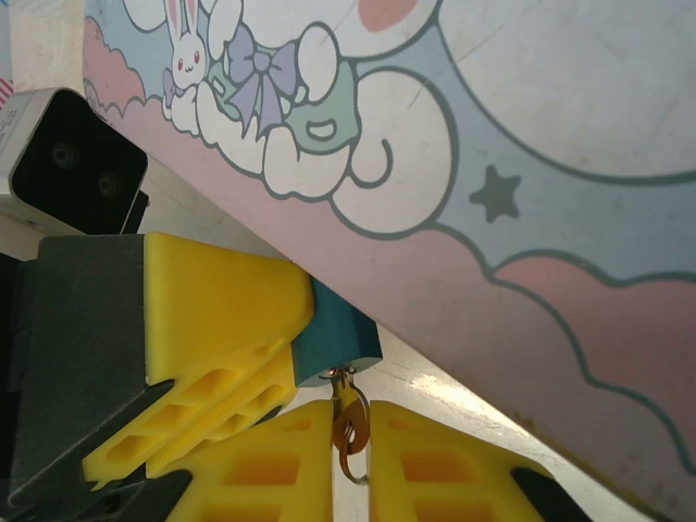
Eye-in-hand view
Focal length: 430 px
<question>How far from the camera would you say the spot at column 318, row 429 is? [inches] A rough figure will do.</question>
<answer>Roughly 3 in from the viewpoint.</answer>
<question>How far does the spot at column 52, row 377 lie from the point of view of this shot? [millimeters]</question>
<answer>Its depth is about 86 mm.</answer>
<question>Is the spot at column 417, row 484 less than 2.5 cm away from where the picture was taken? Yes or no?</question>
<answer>No</answer>
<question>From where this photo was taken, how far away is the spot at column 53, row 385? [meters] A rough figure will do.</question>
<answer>It's roughly 0.09 m from the lens.</answer>
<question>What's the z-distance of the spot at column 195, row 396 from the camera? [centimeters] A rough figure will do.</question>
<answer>9 cm from the camera.</answer>
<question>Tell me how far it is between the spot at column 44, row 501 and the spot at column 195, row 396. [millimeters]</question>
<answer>Looks like 35 mm.</answer>
